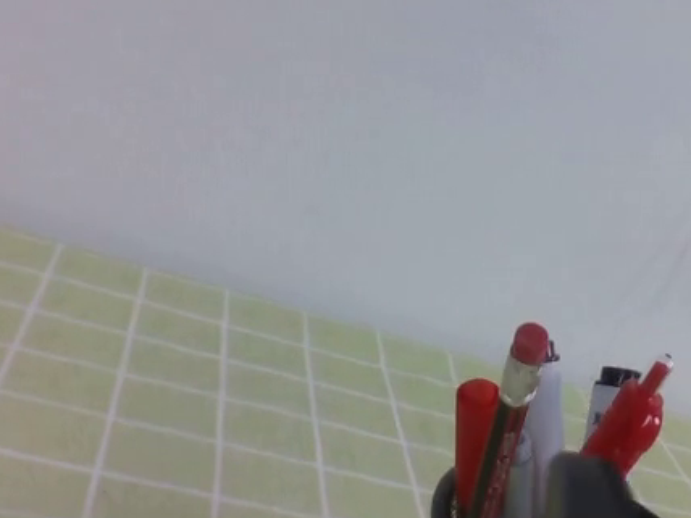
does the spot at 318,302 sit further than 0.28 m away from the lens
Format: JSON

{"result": true}

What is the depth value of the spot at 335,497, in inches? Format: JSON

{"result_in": 17.5}

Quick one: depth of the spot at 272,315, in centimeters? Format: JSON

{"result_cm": 59.4}

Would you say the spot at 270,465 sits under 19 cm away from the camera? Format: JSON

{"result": false}

